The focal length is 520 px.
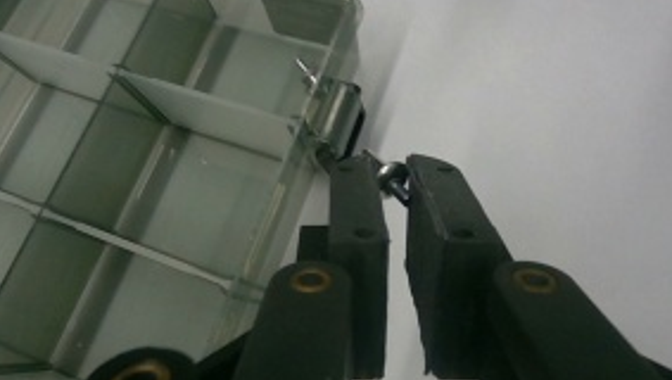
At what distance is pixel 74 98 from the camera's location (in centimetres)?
20.9

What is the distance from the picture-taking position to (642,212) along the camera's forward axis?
16.9cm

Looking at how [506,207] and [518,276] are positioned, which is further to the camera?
[506,207]

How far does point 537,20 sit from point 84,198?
0.174 meters

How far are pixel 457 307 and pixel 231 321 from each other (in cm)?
9.0

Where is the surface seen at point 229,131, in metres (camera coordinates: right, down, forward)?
(-0.037, -0.021, 0.181)

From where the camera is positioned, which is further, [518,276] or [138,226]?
[138,226]

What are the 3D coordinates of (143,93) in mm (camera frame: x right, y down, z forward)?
(-64, -32, 171)

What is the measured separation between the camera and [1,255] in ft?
0.635

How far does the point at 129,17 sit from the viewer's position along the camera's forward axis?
8.49 inches

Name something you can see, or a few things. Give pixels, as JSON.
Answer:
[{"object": "small shiny screw", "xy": [397, 174]}]

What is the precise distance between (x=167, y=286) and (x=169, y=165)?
0.045 metres

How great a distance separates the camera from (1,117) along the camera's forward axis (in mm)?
208

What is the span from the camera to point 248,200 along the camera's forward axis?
18.7 centimetres

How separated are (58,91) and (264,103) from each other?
0.286ft

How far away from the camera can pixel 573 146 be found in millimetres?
179

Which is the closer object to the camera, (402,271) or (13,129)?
(402,271)

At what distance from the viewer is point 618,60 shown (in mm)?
184
